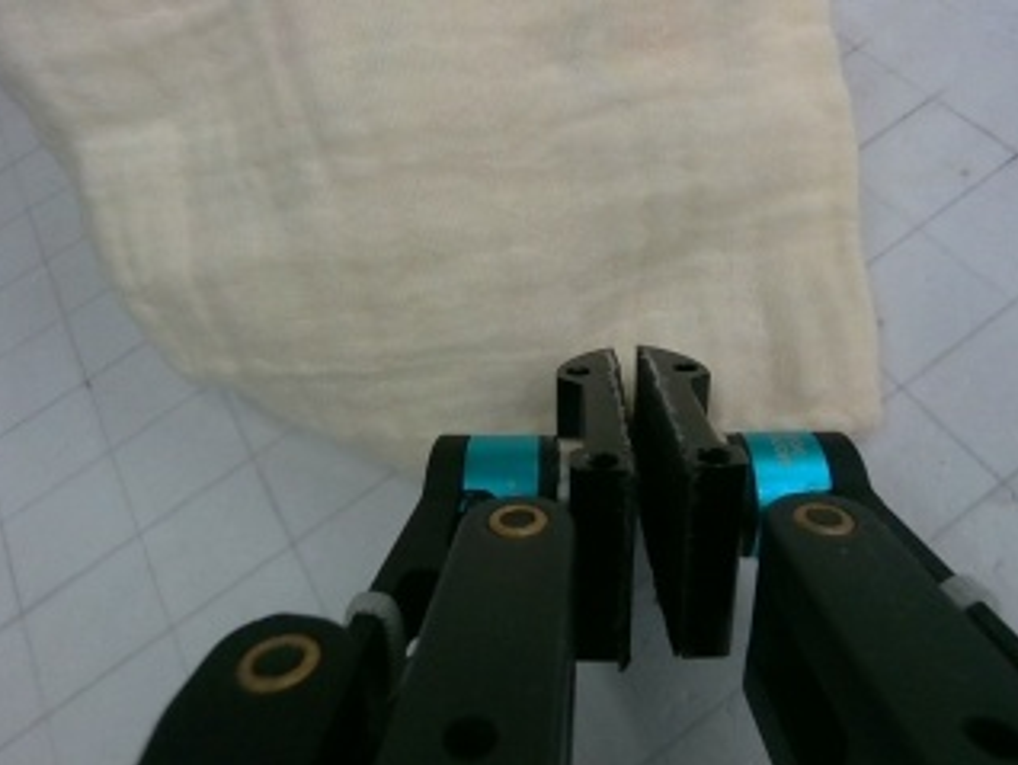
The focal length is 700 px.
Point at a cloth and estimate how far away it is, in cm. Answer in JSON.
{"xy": [424, 196], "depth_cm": 11.9}
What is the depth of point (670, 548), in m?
0.08
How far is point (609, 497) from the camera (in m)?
0.07
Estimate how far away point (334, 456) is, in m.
0.12
